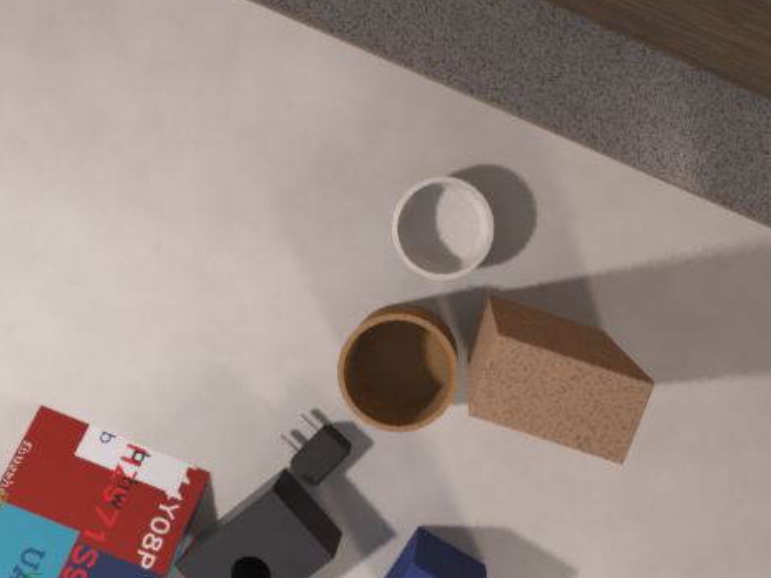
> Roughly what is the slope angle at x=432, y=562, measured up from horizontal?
89 deg.
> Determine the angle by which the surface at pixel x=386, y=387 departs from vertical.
89 deg.
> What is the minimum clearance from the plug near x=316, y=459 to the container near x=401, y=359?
1.2 in.
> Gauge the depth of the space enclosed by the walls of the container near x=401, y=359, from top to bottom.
1.7 in.
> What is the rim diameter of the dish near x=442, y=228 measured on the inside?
2.0 in.
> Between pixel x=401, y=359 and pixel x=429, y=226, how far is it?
3.2 in.
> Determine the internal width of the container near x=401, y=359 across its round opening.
2.4 in.
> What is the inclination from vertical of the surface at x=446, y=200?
89 deg.
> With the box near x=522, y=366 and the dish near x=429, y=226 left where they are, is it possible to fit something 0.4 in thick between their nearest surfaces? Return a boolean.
True
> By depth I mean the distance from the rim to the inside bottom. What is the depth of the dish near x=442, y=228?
0.8 in.
